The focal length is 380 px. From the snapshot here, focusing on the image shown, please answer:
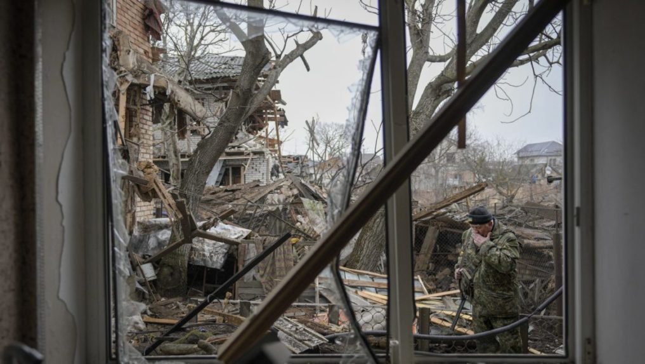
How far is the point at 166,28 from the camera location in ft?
19.1

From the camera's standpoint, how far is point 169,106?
21.6 feet

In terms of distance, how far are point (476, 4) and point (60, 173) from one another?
4.29m

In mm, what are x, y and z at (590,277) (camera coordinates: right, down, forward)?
(793, 284, 1133)

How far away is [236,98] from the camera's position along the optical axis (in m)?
5.52

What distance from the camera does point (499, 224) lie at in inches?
129

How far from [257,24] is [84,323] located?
1032mm

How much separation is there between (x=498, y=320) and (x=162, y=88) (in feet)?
16.7

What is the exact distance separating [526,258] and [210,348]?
5403 mm

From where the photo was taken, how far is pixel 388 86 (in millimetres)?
1167

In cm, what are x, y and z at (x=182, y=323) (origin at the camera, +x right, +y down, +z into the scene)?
(-88, 89, 240)

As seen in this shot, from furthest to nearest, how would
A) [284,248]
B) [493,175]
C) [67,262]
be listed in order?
[284,248] > [493,175] > [67,262]

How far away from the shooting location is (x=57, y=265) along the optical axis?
38.5 inches

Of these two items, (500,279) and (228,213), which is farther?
(228,213)

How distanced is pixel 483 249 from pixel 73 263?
2.83m

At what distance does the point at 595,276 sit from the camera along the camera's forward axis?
3.68 ft

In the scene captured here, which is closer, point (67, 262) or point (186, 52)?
point (67, 262)

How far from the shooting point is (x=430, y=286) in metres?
6.93

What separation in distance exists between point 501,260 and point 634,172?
215 centimetres

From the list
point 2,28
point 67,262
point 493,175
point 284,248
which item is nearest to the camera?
point 2,28

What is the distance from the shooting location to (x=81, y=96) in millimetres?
1072

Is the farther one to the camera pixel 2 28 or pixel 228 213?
pixel 228 213

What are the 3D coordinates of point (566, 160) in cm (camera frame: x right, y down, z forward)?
(75, -7, 118)
